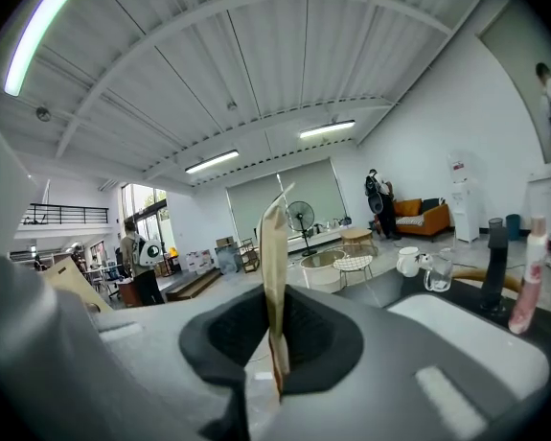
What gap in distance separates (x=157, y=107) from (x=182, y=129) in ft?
2.04

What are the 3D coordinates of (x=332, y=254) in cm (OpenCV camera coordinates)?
(77.4, 46.4, 186.2)

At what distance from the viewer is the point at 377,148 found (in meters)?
3.34

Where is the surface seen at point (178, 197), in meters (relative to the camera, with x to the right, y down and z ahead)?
(-3.476, -0.784, 4.610)

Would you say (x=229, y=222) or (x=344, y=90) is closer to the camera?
(x=344, y=90)

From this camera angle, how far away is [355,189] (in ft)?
13.91

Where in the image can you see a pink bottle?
(527, 286)

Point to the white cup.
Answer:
(408, 262)

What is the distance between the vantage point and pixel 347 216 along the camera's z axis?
431.7 cm

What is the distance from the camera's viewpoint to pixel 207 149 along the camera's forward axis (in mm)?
2473

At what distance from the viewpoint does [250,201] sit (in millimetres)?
4608

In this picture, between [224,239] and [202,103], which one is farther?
[224,239]

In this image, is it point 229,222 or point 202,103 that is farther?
point 229,222

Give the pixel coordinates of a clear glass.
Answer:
[437,273]

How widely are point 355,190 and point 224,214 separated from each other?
4.27 m

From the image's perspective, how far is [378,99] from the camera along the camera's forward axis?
2090 millimetres

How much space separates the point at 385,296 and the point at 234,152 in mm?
2952

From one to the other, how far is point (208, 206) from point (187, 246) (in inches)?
64.47

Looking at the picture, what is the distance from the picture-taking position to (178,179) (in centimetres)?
368.9

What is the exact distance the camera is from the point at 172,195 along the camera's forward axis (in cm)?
461.6
